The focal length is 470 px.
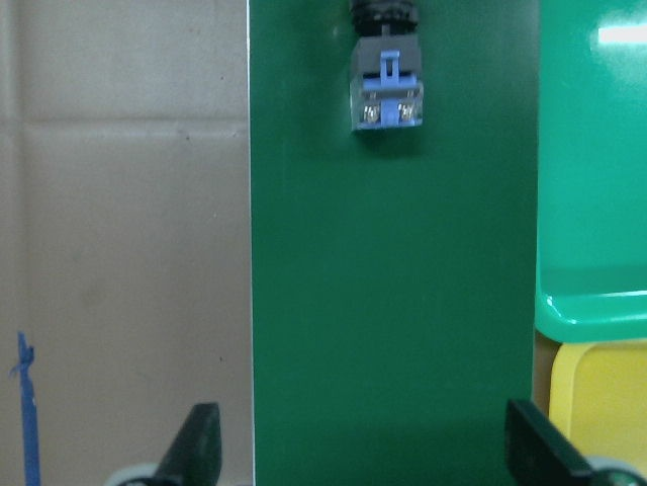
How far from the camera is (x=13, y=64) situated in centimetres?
30.0

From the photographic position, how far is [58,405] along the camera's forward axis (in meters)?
0.314

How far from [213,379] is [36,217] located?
158 mm

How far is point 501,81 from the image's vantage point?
0.772 feet

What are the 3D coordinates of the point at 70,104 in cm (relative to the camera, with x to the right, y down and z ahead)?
(-16.8, -8.8, 30.2)

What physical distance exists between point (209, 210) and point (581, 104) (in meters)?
0.255

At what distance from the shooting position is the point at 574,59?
0.305 meters

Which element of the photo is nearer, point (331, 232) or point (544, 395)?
point (331, 232)

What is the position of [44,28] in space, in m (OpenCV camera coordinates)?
(-0.184, -0.136, 0.299)

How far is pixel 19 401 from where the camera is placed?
313 millimetres

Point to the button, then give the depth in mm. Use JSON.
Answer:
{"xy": [385, 87], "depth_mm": 220}

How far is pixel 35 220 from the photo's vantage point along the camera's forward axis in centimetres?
30.6

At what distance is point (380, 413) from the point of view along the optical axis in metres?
0.245

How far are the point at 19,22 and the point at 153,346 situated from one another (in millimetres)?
227

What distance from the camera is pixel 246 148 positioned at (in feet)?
1.005

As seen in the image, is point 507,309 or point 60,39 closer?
point 507,309
